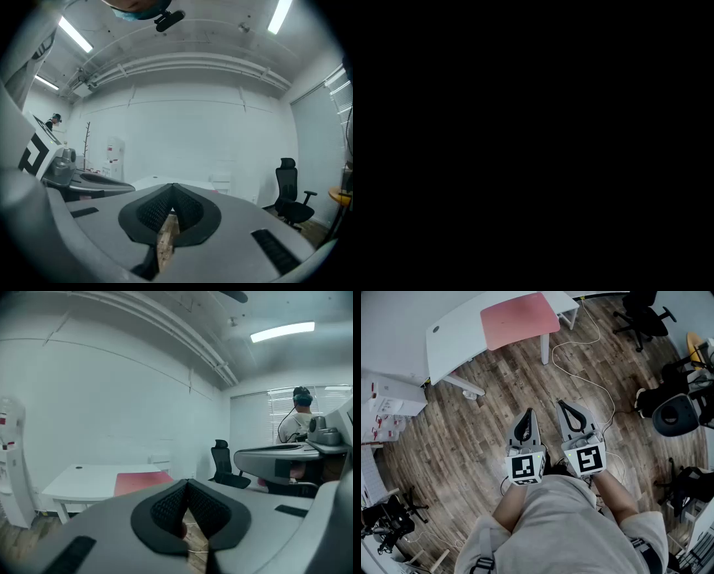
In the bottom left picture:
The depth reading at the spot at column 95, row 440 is 92 centimeters.
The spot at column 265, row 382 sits 165 centimeters from the camera.
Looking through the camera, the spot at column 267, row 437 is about 164 centimeters away.
